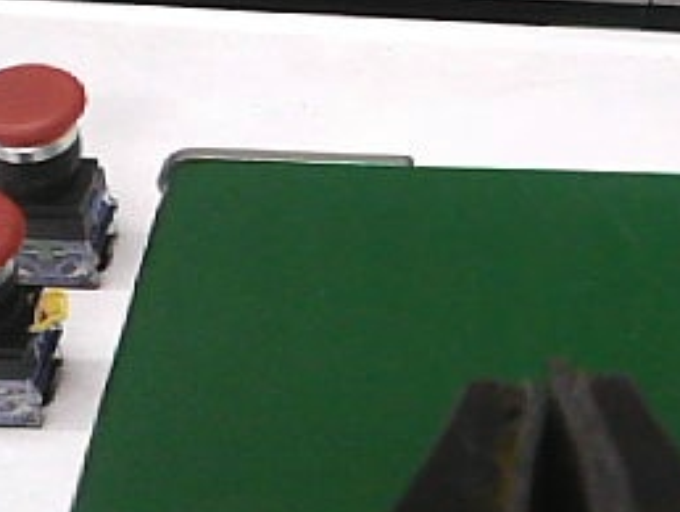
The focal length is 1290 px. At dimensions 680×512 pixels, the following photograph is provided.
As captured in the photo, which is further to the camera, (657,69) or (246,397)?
(657,69)

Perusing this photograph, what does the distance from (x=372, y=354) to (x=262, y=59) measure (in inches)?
9.59

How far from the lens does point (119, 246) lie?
0.494m

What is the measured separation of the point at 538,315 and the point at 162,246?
113 mm

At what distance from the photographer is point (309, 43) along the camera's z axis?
0.581 meters

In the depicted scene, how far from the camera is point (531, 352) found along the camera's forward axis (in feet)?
1.187

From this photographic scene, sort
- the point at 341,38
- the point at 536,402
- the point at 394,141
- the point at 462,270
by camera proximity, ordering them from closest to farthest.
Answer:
the point at 536,402
the point at 462,270
the point at 394,141
the point at 341,38

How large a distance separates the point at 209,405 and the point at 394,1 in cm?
29.6

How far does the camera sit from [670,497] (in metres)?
0.093

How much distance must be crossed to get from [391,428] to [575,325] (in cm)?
6.3

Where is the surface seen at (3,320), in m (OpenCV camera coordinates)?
(-0.099, 0.019, 0.411)

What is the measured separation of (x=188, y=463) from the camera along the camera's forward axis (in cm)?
34.0

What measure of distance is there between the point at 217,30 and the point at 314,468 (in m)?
0.301

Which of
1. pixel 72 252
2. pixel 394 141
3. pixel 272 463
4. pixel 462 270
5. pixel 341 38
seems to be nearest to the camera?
pixel 272 463

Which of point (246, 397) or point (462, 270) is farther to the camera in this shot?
point (462, 270)

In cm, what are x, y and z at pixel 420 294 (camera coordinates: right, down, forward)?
(2.3, 1.1, 37.8)

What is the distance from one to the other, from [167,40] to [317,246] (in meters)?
0.223

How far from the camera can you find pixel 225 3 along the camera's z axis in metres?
0.608

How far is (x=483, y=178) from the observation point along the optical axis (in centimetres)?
41.3

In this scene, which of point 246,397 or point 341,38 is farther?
point 341,38

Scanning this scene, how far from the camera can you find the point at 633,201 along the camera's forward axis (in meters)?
0.403

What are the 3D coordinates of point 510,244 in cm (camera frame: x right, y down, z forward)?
(5.1, -0.3, 39.2)

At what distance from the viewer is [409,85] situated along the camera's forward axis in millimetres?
558
